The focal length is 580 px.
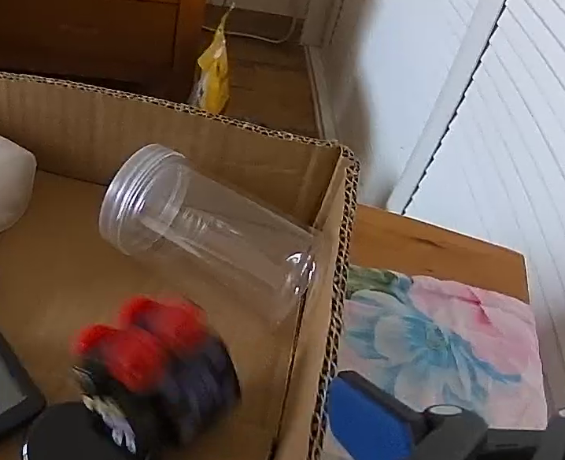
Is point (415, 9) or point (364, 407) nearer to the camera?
point (364, 407)

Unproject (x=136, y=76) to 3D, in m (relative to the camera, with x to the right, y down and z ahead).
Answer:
(-0.286, -0.311, 1.128)

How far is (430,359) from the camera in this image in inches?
11.55

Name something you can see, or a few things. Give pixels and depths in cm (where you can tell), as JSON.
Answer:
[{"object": "red-and-black toy", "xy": [155, 369], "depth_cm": 19.3}, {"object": "empty clear jar", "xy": [210, 231]}]

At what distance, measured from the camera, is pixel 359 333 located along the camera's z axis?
29.5cm

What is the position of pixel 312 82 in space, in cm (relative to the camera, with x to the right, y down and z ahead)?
(8.0, -36.2, 142.7)

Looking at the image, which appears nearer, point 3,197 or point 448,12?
point 3,197

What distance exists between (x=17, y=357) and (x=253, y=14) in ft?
4.521

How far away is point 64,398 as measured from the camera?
0.222 meters

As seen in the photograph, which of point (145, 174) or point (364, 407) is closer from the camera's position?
point (364, 407)

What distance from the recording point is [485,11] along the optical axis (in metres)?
0.605

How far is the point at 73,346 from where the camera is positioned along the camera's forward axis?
0.786 feet

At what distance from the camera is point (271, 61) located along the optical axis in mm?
1450

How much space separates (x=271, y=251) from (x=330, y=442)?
9.0 centimetres

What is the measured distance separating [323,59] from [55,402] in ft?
4.389

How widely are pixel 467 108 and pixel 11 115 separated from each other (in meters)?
0.524

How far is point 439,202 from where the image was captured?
70.3cm

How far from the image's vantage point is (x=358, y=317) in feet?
0.988
